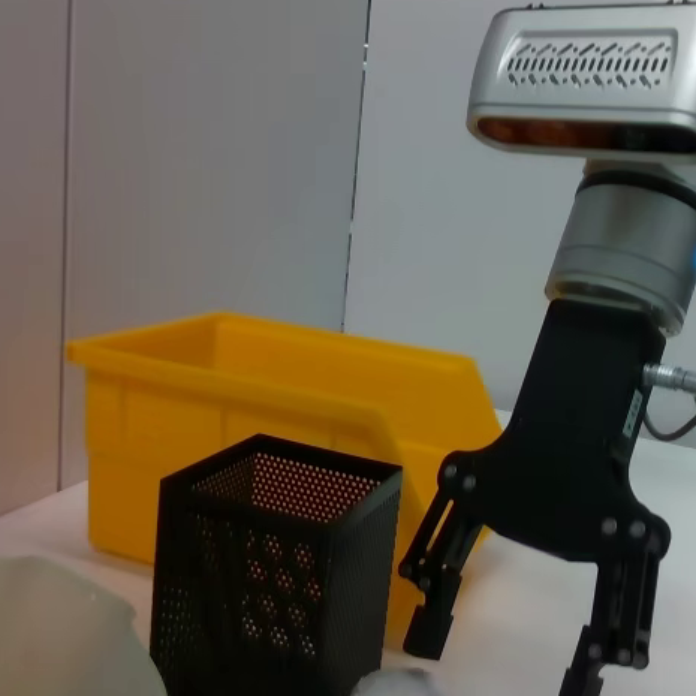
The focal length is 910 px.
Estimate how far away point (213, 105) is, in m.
0.68
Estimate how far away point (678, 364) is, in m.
0.86
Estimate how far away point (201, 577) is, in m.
0.34
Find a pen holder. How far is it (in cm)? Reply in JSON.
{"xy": [273, 578], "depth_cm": 32.9}
